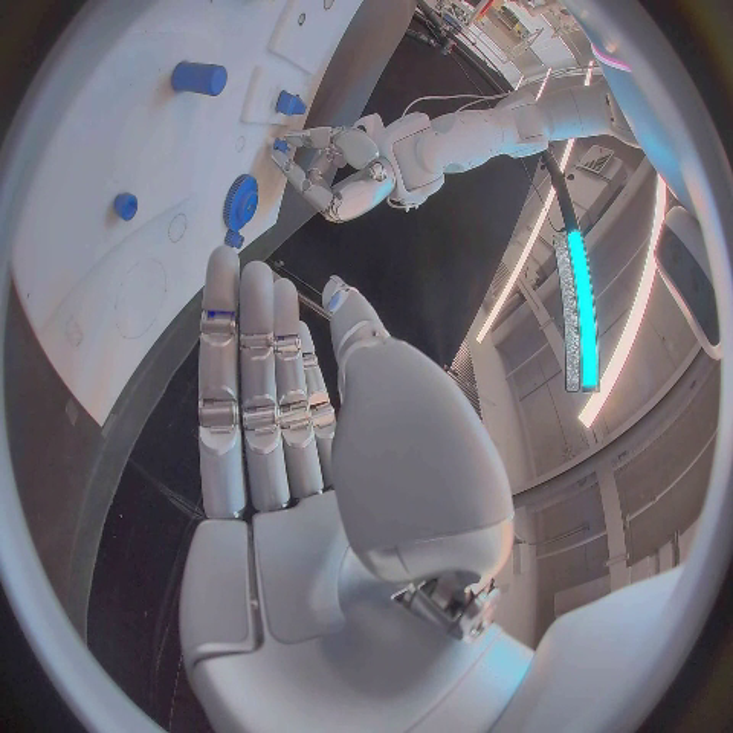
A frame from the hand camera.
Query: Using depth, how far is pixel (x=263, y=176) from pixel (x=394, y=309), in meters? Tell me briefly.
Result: 1.05 meters
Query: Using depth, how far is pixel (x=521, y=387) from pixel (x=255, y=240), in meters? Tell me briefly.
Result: 3.58 meters
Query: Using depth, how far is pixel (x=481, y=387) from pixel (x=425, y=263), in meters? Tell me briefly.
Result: 1.63 meters
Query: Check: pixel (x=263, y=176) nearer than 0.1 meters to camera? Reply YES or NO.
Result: NO
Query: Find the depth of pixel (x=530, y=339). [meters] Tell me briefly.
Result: About 2.59 meters from the camera.
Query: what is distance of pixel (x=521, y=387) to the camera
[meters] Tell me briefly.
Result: 2.63 meters or so.
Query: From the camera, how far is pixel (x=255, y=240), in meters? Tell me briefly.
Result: 0.32 meters, roughly.
